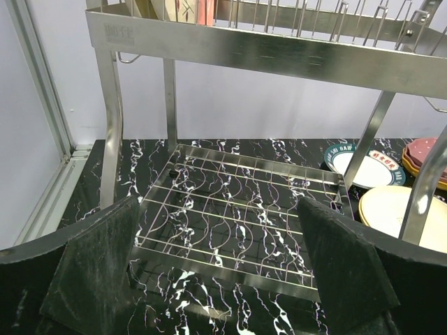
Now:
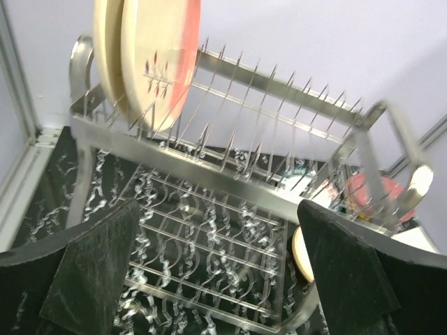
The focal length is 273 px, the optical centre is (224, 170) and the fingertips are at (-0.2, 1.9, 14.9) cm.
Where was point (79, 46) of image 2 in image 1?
out of view
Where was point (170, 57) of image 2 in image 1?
out of view
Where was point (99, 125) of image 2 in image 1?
[119, 16]
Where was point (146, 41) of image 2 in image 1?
out of view
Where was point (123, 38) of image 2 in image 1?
out of view
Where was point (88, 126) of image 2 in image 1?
[107, 19]
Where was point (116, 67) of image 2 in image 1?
out of view
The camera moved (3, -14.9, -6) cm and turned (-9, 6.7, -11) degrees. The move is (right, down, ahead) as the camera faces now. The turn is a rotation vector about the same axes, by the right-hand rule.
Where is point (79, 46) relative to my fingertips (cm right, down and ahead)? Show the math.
Same point in image 1: out of view, so can't triangulate
Estimated depth: about 27.4 cm
Right of the camera: about -14.8 cm
Down from the camera: about -12.6 cm
Offset = (right, down, depth) - fingertips = (-14.8, -12.6, 27.4) - (-0.2, 1.9, 14.9) = (-14.6, -14.5, 12.5) cm
Between the fingers? no
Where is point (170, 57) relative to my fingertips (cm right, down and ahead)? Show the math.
Same point in image 1: out of view, so can't triangulate
Estimated depth: about 33.7 cm
Right of the camera = (x - centre x) * depth / focal length = (170 - 224) * 33.7 / 273 = -6.7 cm
Down from the camera = (y - centre y) * depth / focal length = (57 - 170) * 33.7 / 273 = -13.9 cm
Offset = (right, down, depth) - fingertips = (-6.7, -13.9, 33.7) - (-0.2, 1.9, 14.9) = (-6.5, -15.8, 18.8) cm
Between the fingers? no
